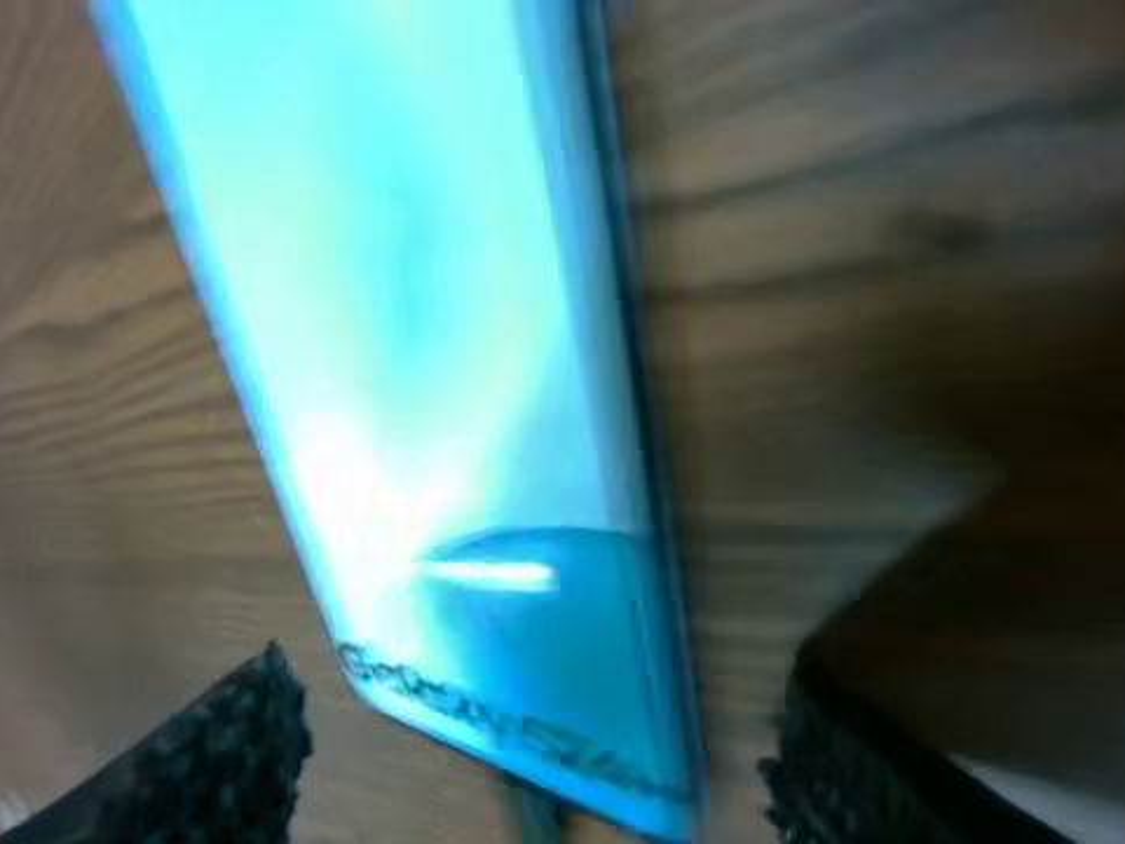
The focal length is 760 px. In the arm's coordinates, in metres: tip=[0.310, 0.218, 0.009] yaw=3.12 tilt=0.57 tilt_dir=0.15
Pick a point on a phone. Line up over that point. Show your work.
Phone: at (380, 148)
Spot straight below the gripper: (589, 650)
Gap right in the picture ≈ -0.030 m
Gap up in the picture ≈ 0.061 m
Picture right, in the arm's axes = (cos(yaw), sin(yaw)) = (cos(3.12), sin(3.12)) = (-1.000, 0.022)
Picture up, in the arm's axes = (-sin(yaw), cos(yaw)) = (-0.022, -1.000)
Move = gap right × picture right + gap up × picture up = -0.030 × (-1.000, 0.022) + 0.061 × (-0.022, -1.000) = (0.029, -0.062) m
New position = tip + move = (0.310, 0.218) + (0.029, -0.062) = (0.339, 0.156) m
Distance to move = √(0.029² + (-0.062)²) = 0.068 m
Lined up already (within 0.02 m)? 0.068 ≥ 0.02, so no
